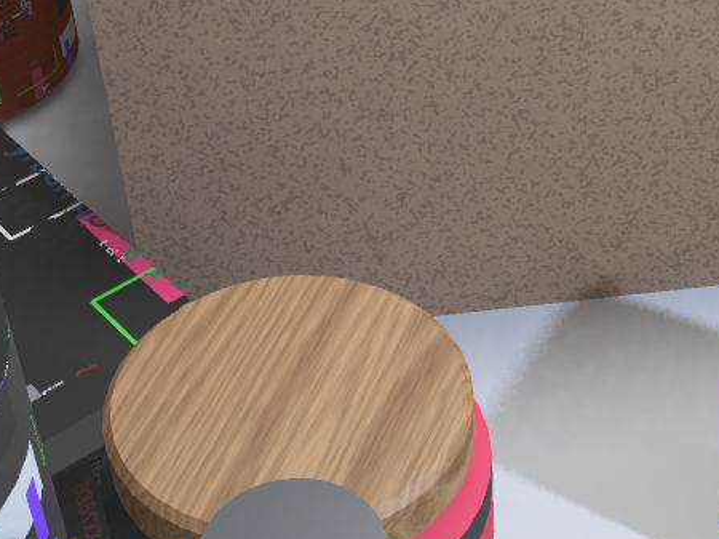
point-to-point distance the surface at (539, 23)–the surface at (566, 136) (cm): 4.0
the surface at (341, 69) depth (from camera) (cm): 50.2
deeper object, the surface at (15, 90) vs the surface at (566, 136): surface at (15, 90)
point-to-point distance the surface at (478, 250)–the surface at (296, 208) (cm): 5.7
